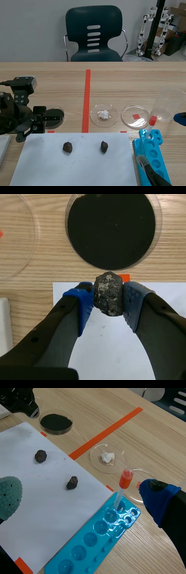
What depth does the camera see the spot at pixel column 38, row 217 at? 6.4 in
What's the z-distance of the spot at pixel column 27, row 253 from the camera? 6.5 in
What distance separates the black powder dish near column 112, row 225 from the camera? 6.4 in
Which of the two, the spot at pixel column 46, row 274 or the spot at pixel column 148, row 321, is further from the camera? The spot at pixel column 46, row 274
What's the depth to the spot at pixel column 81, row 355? 6.9 in
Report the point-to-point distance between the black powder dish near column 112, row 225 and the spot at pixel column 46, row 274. 3.1 in
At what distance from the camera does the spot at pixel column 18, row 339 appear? 6.8 in
